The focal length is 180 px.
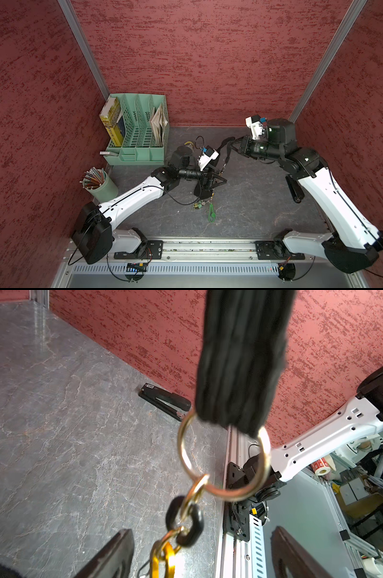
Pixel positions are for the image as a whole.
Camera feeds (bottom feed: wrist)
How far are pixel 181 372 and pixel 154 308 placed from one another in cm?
19.3

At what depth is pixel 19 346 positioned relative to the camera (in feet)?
1.425

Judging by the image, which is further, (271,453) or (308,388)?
(308,388)

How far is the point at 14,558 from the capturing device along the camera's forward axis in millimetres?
240

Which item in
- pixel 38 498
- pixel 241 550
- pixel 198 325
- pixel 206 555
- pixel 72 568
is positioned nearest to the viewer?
pixel 72 568

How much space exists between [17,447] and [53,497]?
0.102 metres

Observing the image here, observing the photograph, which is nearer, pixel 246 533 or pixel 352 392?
pixel 246 533

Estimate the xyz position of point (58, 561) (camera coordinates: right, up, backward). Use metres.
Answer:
(-0.180, -0.162, -0.257)

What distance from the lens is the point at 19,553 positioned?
0.801 ft

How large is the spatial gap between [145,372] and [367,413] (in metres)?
0.634

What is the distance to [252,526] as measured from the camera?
0.448 m

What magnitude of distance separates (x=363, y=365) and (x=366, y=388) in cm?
31.8

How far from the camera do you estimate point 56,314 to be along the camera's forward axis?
0.627m

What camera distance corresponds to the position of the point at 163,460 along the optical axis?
1.450 ft

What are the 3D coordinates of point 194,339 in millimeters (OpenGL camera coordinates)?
(12, 279, -573)

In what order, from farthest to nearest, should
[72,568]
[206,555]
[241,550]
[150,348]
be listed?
[150,348] → [241,550] → [206,555] → [72,568]

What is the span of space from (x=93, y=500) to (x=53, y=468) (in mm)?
84

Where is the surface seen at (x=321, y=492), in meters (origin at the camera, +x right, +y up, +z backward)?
(0.548, -0.232, -0.729)

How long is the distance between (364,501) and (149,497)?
3.030 meters

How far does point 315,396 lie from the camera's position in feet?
1.934

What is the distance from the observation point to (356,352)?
1.620 ft

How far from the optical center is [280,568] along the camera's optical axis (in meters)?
0.081

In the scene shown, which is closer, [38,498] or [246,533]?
[38,498]
